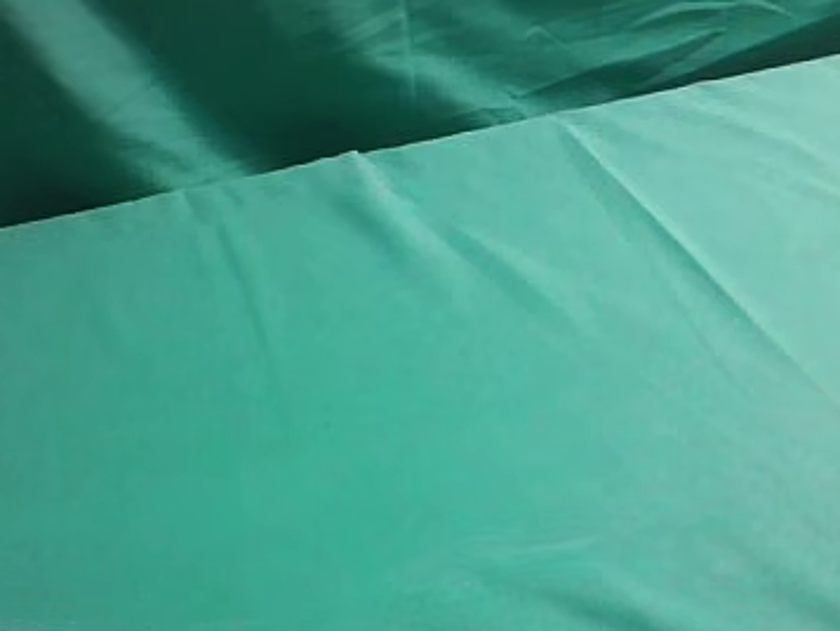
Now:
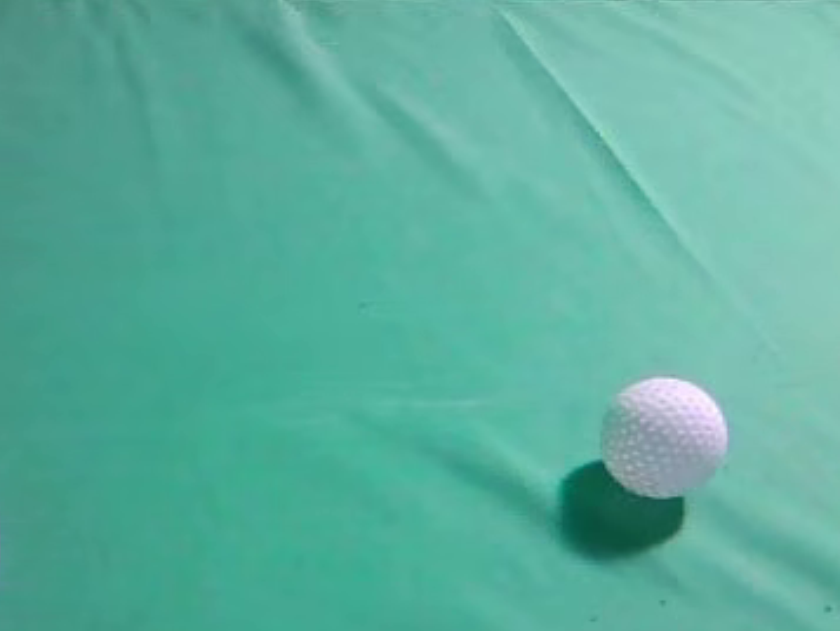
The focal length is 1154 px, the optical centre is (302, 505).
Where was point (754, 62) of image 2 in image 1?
[821, 129]
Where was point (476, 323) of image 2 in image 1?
[580, 458]
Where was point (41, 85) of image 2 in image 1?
[158, 289]
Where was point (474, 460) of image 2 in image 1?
[595, 599]
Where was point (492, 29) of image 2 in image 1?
[560, 146]
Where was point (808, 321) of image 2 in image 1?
out of view
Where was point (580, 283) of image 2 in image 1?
[674, 399]
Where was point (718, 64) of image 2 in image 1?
[786, 139]
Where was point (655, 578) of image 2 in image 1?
out of view
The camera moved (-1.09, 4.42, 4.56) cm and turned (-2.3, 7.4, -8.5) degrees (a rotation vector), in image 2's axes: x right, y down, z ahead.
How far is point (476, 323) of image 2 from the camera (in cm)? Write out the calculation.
Match in image 1: (580, 458)
Lens distortion: small
Without the rotation = (580, 458) rotated by (2.3, -7.4, 8.5) degrees = (434, 443)
Parallax in y = 443 - 323 = 120 px
Pixels from centre = 443 - 505 = -62 px
Depth = (focal length * move down - pixels from centre * move ahead) / parallax = (1154 * 4.42 - (-62) * 4.56) / 120 = (5100.68 - (-282.72)) / 120 = 5383.4 / 120 = 44.9 cm
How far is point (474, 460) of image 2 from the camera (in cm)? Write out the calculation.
Match in image 1: (595, 599)
Lens distortion: small
Without the rotation = (595, 599) rotated by (2.3, -7.4, 8.5) degrees = (427, 581)
Parallax in y = 581 - 460 = 121 px
Pixels from centre = 581 - 505 = 76 px
Depth = (focal length * move down - pixels from centre * move ahead) / parallax = (1154 * 4.42 - 76 * 4.56) / 121 = (5100.68 - 346.56) / 121 = 4754.12 / 121 = 39.3 cm
